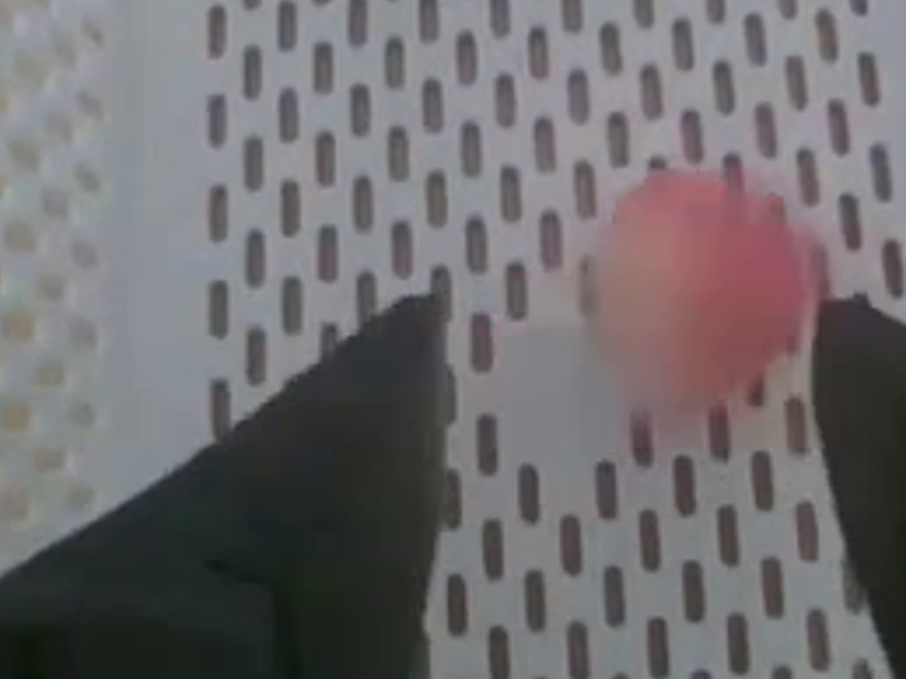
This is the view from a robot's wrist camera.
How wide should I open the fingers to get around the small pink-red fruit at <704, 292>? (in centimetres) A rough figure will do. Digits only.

3

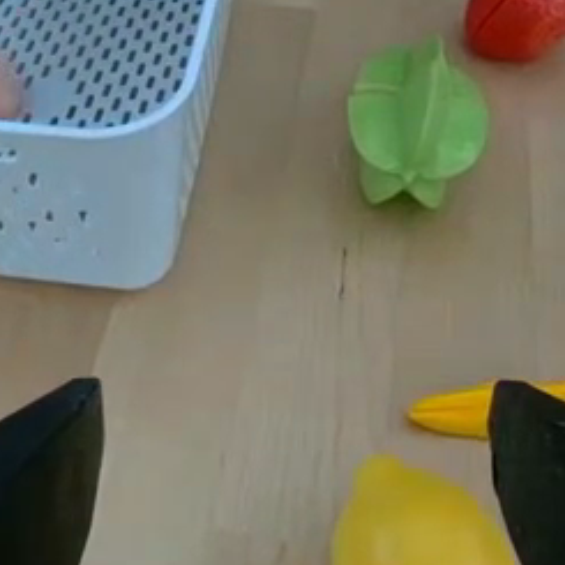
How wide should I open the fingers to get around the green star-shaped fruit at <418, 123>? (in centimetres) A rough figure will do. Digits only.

5

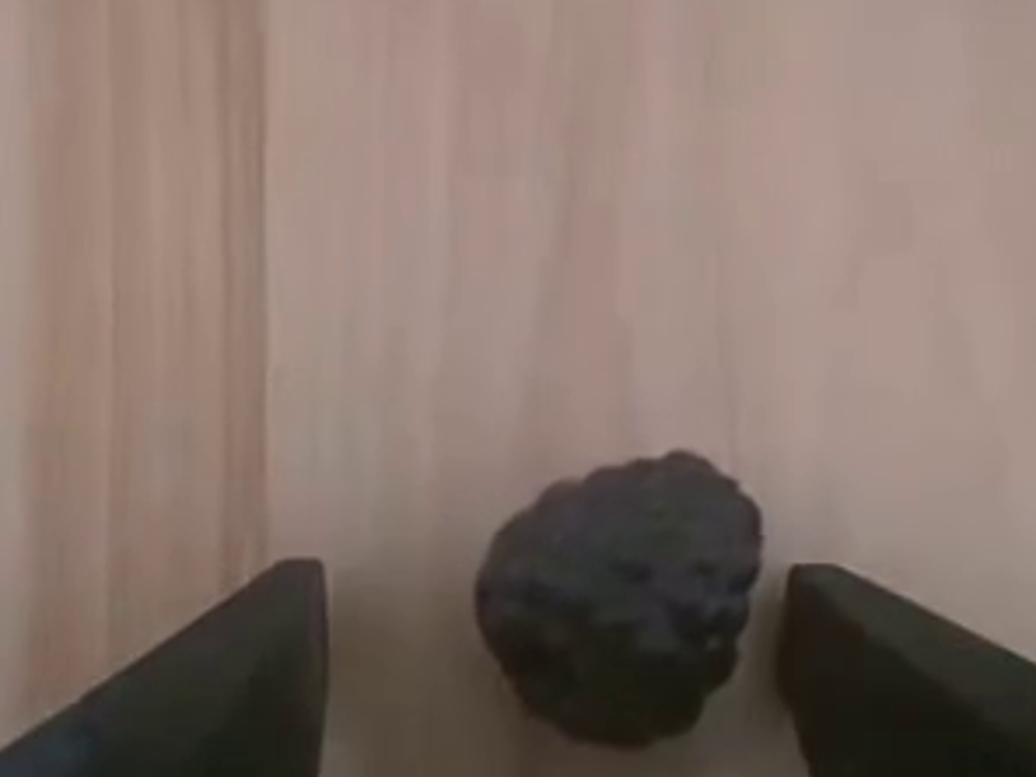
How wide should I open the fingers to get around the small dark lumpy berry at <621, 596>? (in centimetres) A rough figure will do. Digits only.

2

